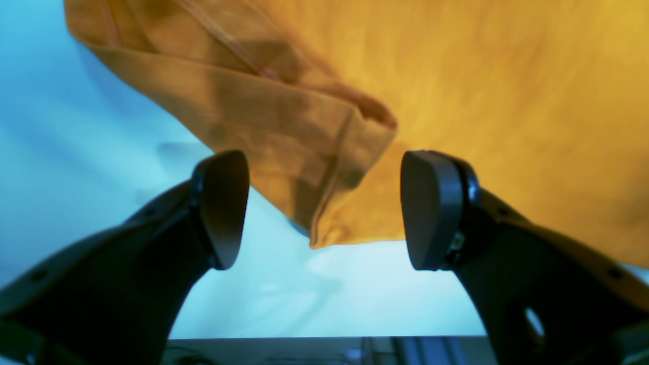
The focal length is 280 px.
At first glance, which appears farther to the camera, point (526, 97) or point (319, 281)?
point (319, 281)

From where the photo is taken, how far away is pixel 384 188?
16.9 cm

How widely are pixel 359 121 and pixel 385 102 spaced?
1.64 inches

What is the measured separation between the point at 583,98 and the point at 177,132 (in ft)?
0.71

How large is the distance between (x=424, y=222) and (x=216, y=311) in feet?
0.79

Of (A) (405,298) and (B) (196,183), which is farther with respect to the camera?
(A) (405,298)

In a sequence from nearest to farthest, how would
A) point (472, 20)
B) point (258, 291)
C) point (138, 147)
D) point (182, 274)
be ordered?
point (182, 274), point (472, 20), point (138, 147), point (258, 291)

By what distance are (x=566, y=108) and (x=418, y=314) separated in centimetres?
18.2

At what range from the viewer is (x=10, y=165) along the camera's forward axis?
18.7cm

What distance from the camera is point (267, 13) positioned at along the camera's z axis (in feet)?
0.41

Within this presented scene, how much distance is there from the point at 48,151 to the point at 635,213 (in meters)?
0.37

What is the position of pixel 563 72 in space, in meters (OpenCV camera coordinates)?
(0.116, -0.054, 0.132)

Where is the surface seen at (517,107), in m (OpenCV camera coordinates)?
(0.100, -0.039, 0.142)

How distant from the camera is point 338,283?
0.722 ft

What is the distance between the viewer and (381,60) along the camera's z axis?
0.13 metres

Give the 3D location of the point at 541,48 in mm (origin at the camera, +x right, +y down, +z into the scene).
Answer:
(101, -62, 127)

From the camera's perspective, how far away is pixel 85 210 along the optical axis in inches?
8.00

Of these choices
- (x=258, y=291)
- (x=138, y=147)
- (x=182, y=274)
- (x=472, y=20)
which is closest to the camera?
(x=182, y=274)

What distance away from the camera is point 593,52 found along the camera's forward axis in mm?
126

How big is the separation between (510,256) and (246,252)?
18.1 cm

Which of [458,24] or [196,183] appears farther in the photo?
[458,24]

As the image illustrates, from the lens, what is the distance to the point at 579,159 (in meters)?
0.15

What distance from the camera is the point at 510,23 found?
123 mm
